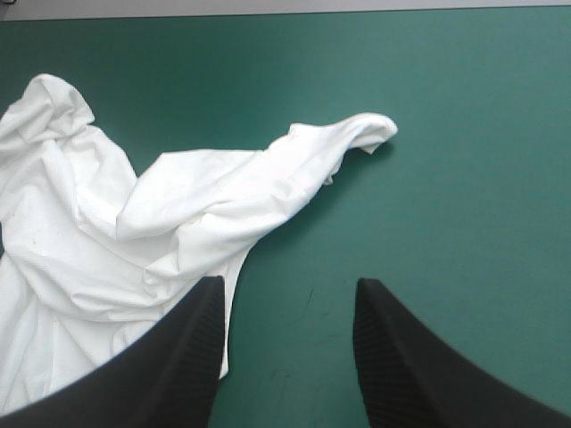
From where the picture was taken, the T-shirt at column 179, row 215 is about 0.45 m away.
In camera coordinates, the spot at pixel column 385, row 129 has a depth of 0.48 m.
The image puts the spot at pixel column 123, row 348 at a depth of 0.45 m.
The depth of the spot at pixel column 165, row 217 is 0.45 m.
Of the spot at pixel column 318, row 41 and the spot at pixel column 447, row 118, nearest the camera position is the spot at pixel column 447, row 118.
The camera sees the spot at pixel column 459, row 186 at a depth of 0.48 m.
